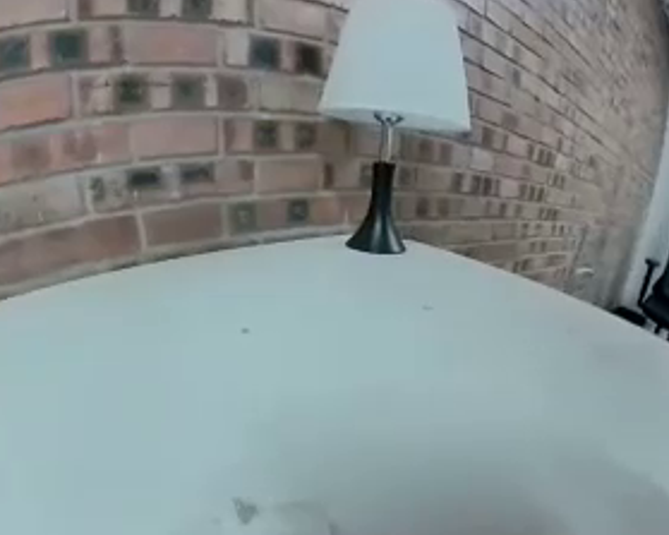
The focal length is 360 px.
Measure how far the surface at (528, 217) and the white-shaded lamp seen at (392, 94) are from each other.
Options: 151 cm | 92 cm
92 cm
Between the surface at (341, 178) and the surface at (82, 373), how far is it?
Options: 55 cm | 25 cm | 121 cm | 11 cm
55 cm
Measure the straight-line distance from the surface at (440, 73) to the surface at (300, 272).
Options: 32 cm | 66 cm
32 cm
